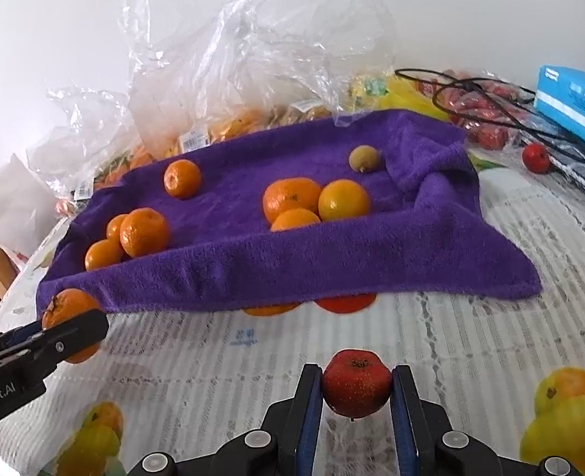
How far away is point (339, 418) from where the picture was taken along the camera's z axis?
0.124 metres

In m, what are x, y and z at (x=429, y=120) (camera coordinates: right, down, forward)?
(0.125, -0.117, 0.292)

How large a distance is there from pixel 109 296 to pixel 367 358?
19.1 cm

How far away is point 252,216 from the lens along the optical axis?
0.888 feet

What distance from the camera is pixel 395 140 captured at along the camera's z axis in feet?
0.940

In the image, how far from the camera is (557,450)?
78 millimetres

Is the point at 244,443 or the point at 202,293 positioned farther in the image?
the point at 202,293

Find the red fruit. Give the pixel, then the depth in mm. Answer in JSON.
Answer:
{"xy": [357, 389], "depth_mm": 95}

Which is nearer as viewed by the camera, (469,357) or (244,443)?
(244,443)

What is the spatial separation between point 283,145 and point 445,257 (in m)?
0.238

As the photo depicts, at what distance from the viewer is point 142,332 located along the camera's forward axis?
0.206 m

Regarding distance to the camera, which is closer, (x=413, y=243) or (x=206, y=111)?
(x=413, y=243)

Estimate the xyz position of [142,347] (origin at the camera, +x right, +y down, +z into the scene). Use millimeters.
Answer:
(-98, 65, 194)

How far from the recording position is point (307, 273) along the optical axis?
0.586ft

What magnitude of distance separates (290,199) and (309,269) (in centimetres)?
5.9

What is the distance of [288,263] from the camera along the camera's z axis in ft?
0.587

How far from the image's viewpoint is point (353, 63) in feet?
1.055
